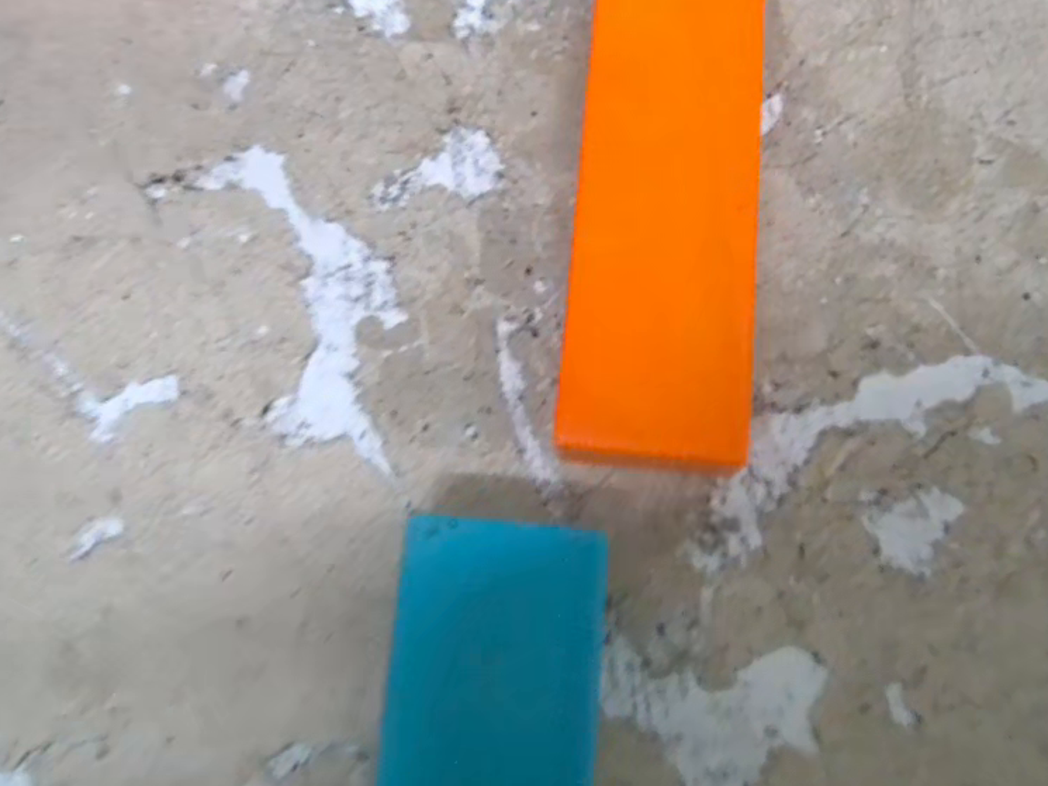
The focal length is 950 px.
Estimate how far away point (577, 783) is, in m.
0.12
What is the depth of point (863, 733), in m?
0.14
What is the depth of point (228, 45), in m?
0.18
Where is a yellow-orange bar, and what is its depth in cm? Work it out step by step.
Location: (656, 366)
Endpoints: (580, 179), (757, 193)
Size in pixels = √((757 - 580)² + (193 - 179)²) = 178 px
Real size ≈ 2.8 cm
Depth = focal length · real size / size in pixels = 950 · 2.8 / 178 = 14.9 cm
